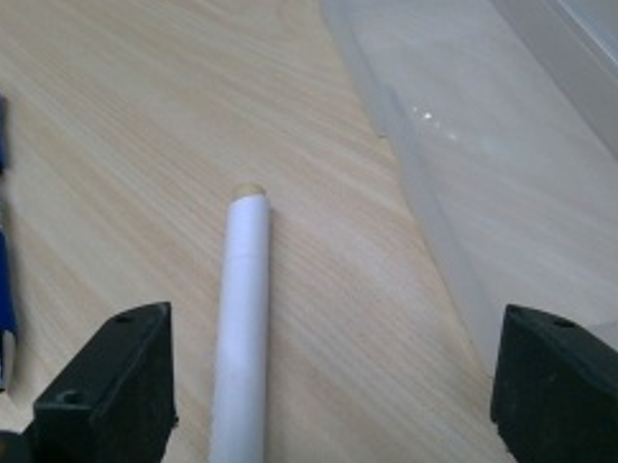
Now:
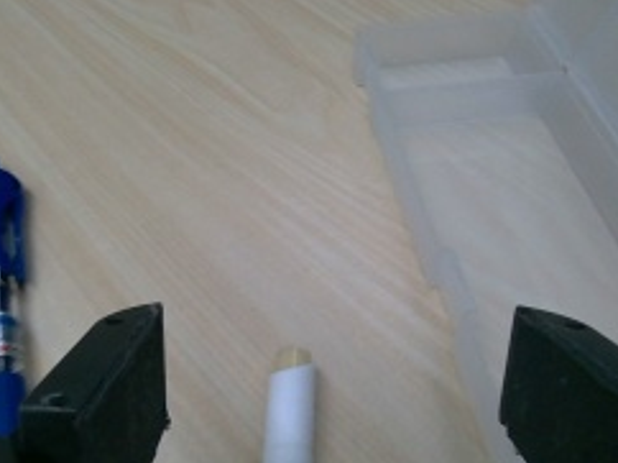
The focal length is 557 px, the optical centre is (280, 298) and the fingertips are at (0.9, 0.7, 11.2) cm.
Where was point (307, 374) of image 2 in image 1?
[262, 202]
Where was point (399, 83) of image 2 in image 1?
out of view
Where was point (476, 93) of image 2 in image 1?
out of view
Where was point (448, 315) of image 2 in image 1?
[396, 157]
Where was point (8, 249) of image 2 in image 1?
out of view
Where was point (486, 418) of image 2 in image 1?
[433, 233]
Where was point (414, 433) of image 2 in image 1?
[366, 250]
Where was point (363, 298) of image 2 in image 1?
[316, 149]
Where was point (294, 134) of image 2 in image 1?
[250, 29]
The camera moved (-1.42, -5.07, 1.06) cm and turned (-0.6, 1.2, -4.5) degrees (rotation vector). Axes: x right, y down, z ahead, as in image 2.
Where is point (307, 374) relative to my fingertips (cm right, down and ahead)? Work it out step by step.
Same point in image 1: (262, 202)
Lens distortion: small
With the camera's turn undone = (262, 202) rotated by (0.6, -1.2, 4.5) degrees = (258, 194)
Disparity in y = 194 - 374 = -180 px
Pixels from centre = 194 - 298 = -104 px
Depth = (focal length * move down - pixels from centre * move ahead) / disparity = (557 * (-5.07) - (-104) * 1.06) / (-180) = (-2823.99 - (-110.24)) / (-180) = -2713.75 / (-180) = 15.1 cm
Right of the camera = (x - centre x) * depth / focal length = (307 - 280) * 15.1 / 557 = 0.7 cm
Down from the camera = (y - centre y) * depth / focal length = (374 - 298) * 15.1 / 557 = 2.1 cm
From the fingertips = (right, down, depth) - fingertips = (0.7, 2.1, 15.1) - (0.9, 0.7, 11.2) = (-0.2, 1.4, 3.9) cm
Between the fingers? no
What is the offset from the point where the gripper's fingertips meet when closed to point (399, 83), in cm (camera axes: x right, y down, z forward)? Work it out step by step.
Same point in image 1: out of view, so can't triangulate
Depth ≈ 23.5 cm
Right of the camera = (x - centre x) * depth / focal length = (399 - 280) * 23.5 / 557 = 5.0 cm
Down from the camera = (y - centre y) * depth / focal length = (83 - 298) * 23.5 / 557 = -9.1 cm
From the fingertips = (right, down, depth) - fingertips = (5.0, -9.1, 23.5) - (0.9, 0.7, 11.2) = (4.1, -9.8, 12.3) cm
Between the fingers? no
